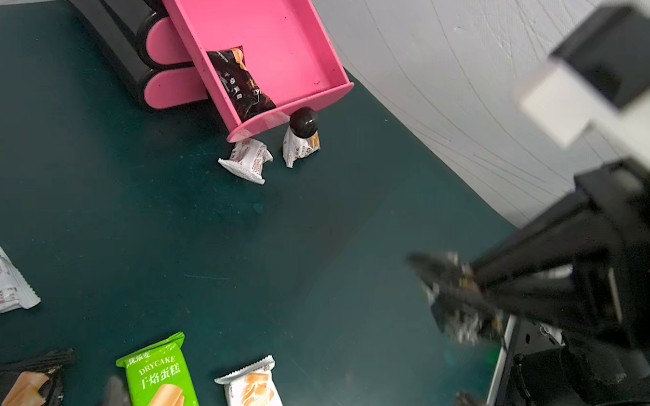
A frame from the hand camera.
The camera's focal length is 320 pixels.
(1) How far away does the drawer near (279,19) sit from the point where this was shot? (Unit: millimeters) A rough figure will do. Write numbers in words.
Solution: three hundred seventy-seven millimetres
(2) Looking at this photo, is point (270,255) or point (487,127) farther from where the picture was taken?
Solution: point (487,127)
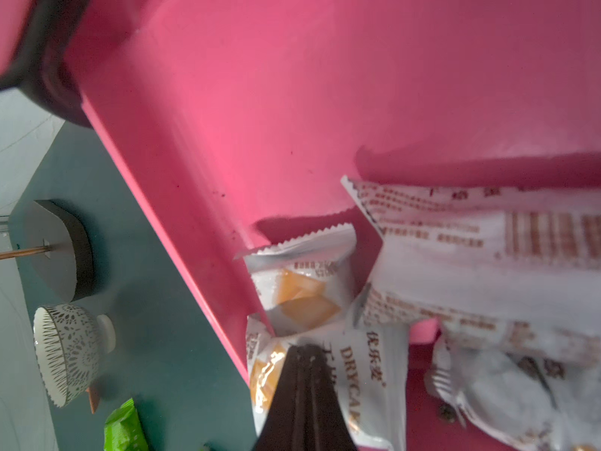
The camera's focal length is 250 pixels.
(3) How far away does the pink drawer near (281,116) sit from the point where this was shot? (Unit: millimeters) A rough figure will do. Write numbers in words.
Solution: ninety-three millimetres
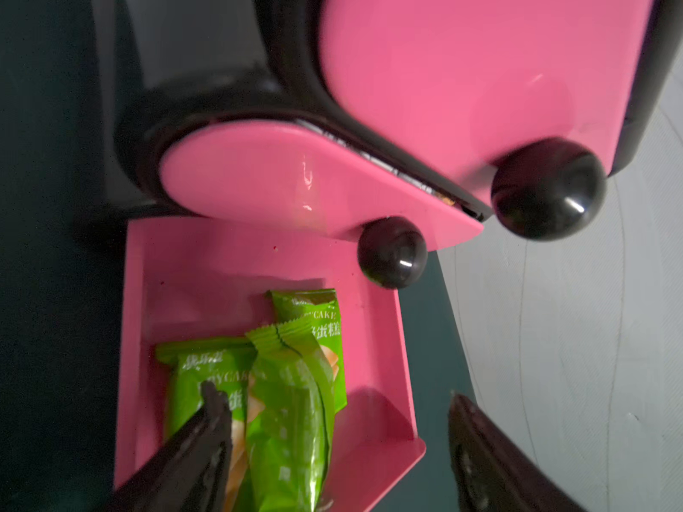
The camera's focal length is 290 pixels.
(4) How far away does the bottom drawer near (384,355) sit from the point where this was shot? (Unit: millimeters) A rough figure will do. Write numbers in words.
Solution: two hundred twelve millimetres
